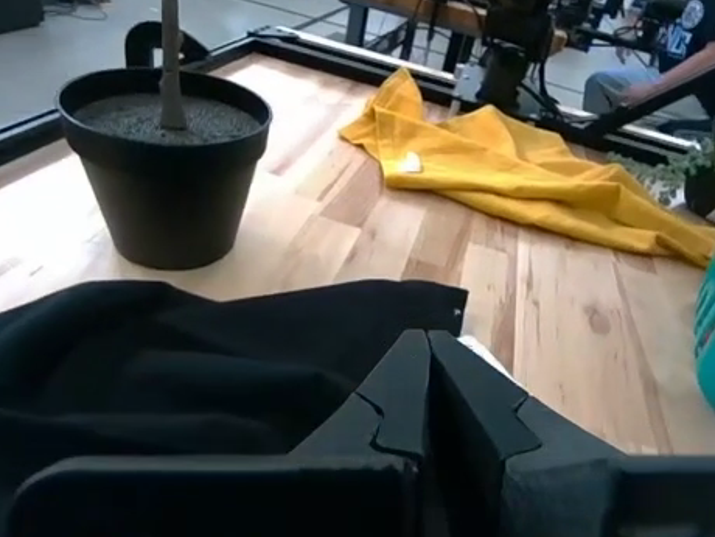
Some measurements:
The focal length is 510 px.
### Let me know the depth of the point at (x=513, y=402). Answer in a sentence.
The distance from the camera to the point at (x=513, y=402) comes out to 7.1 centimeters.

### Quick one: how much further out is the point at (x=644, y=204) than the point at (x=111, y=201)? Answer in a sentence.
The point at (x=644, y=204) is more remote from the camera than the point at (x=111, y=201) by 18.3 centimeters.

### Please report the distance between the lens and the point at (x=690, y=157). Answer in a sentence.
From the viewpoint of this photo, the point at (x=690, y=157) is 56.1 centimeters away.

